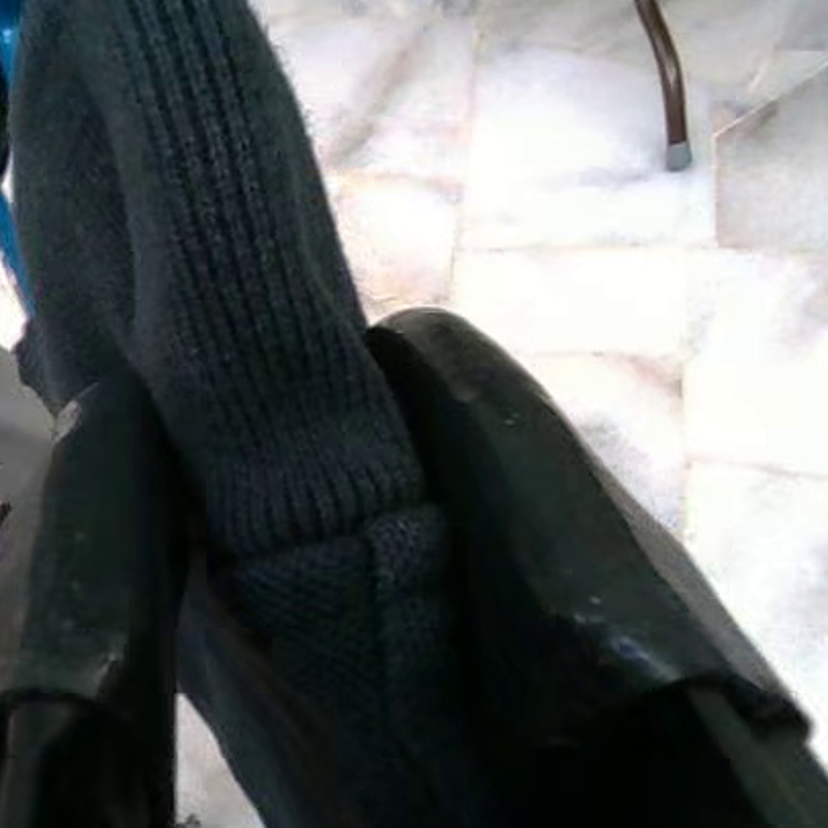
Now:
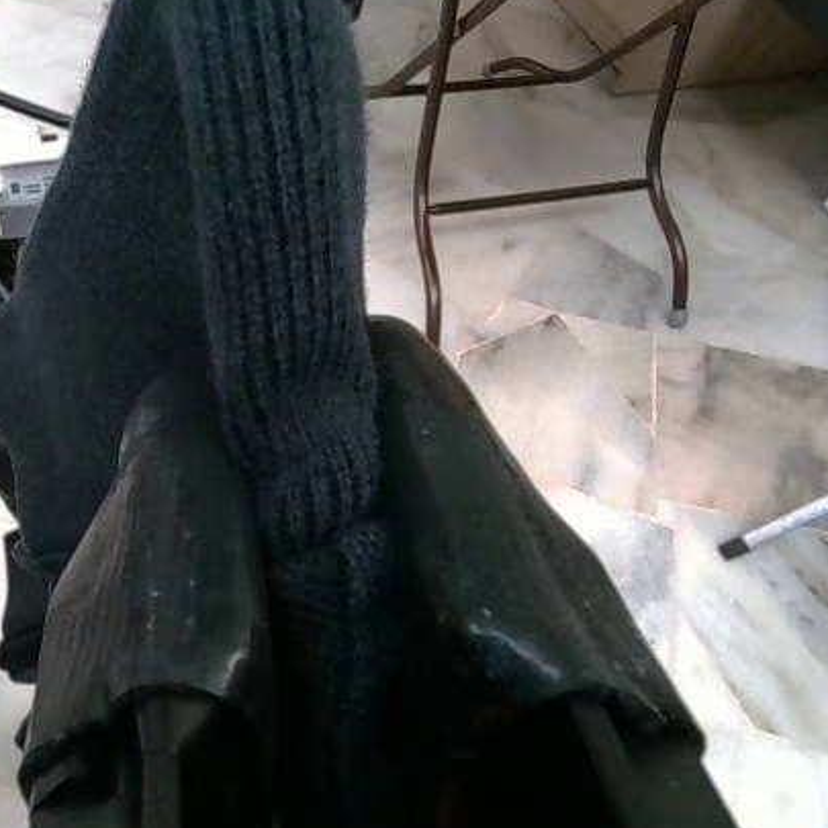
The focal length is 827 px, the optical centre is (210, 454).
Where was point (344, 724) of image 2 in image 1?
on the gripper
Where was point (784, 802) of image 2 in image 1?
out of view
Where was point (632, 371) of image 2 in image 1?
out of view
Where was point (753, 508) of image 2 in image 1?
out of view
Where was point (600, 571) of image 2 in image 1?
on the gripper
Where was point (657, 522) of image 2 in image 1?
out of view
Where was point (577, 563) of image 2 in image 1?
on the gripper
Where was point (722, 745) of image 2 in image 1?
out of view
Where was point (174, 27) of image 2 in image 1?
on the gripper
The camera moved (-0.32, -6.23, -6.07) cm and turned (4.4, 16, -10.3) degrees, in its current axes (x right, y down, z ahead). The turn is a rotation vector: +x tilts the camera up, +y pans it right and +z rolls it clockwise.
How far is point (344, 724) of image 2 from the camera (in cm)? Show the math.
In image 1: it moves with the camera, so can't triangulate
Estimated depth ≈ 6.5 cm
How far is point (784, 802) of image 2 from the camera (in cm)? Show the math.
In image 1: out of view, so can't triangulate
Estimated depth ≈ 92.2 cm
